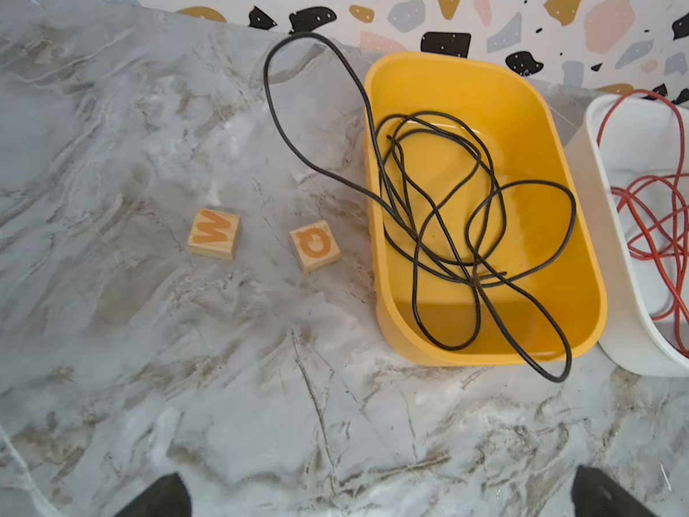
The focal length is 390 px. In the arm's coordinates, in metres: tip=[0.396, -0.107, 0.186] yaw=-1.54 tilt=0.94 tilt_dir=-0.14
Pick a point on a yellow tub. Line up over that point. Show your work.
Yellow tub: at (495, 110)
Spot straight below the gripper: (318, 490)
Offset right in the picture ~ 0.143 m
Offset up in the picture ~ 0.295 m
Picture right, in the arm's axes = (cos(yaw), sin(yaw)) = (cos(-1.54), sin(-1.54)) = (0.031, -1.000)
Picture up, in the arm's axes = (-sin(yaw), cos(yaw)) = (1.000, 0.031)
Move = offset right * picture right + offset up * picture up = 0.143 * (0.031, -1.000) + 0.295 * (1.000, 0.031) = (0.299, -0.134) m
New position = tip + move = (0.396, -0.107) + (0.299, -0.134) = (0.695, -0.241) m
Distance to move = sqrt(0.299**2 + (-0.134)**2) = 0.328 m
Lined up already (within 0.02 m)? 0.328 >= 0.02, so no
